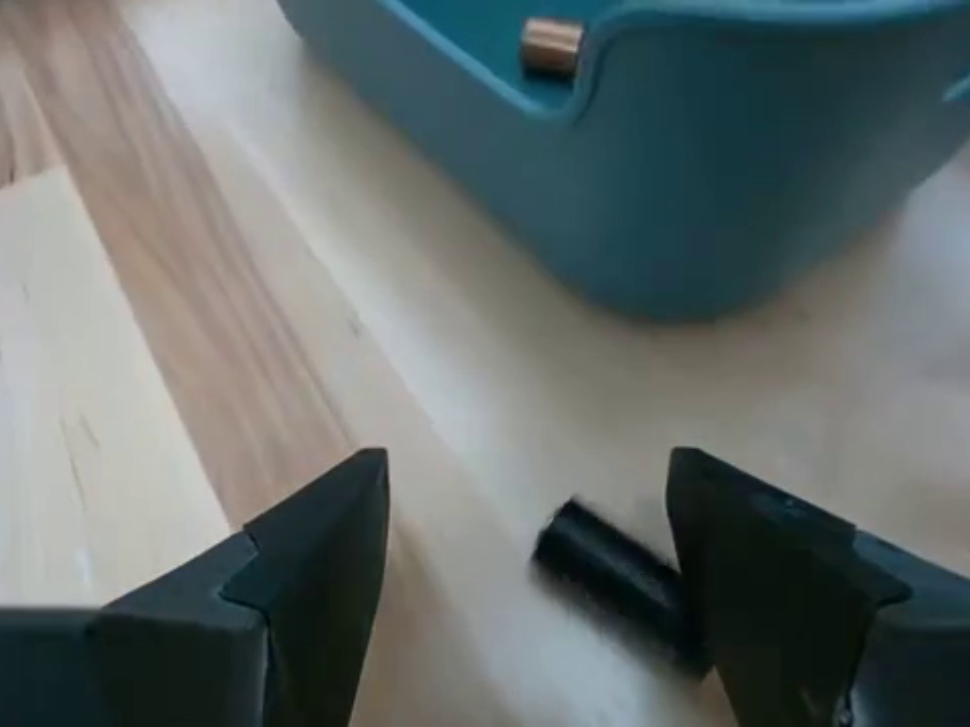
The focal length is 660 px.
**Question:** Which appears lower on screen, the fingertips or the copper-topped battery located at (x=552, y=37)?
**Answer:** The fingertips.

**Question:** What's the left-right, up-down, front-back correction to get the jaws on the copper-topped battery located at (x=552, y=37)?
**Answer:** Right by 14 millimetres, up by 78 millimetres, forward by 105 millimetres.

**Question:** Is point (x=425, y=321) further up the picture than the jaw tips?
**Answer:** Yes.

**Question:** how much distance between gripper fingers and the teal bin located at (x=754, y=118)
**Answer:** Around 63 millimetres.

